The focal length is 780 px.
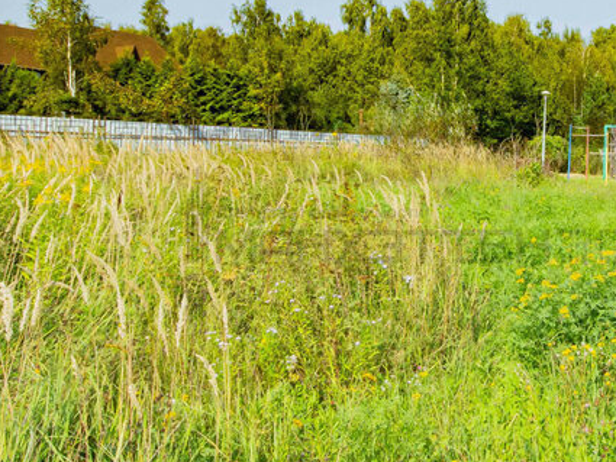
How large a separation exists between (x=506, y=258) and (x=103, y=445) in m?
4.60

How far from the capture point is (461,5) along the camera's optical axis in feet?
100.0

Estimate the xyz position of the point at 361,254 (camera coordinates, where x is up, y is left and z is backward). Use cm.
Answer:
(-14, -33, -475)

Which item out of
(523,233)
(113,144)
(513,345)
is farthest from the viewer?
(113,144)

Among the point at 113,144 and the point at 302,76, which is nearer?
the point at 113,144

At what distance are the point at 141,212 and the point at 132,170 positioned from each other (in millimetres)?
979

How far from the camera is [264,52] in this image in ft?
125

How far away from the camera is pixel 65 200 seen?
5.61 m

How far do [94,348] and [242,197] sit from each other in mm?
2614

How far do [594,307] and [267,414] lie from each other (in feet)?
6.23

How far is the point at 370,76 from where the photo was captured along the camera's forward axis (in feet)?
129

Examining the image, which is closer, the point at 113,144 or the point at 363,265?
the point at 363,265

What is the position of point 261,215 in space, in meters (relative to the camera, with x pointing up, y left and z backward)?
(0.11, 0.30, -5.68)

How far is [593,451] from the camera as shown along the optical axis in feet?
8.89

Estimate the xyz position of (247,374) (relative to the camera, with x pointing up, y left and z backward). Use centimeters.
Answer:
(-59, 23, -334)

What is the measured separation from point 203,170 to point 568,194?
378 inches

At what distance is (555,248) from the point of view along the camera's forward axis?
257 inches

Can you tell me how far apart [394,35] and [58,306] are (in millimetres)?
45240

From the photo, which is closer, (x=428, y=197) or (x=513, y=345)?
(x=513, y=345)

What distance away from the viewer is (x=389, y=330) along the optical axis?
3.98 m

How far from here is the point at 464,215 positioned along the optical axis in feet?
32.6

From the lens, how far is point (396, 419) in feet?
9.95

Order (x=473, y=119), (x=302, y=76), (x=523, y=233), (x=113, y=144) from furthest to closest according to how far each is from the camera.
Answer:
(x=302, y=76) → (x=473, y=119) → (x=113, y=144) → (x=523, y=233)
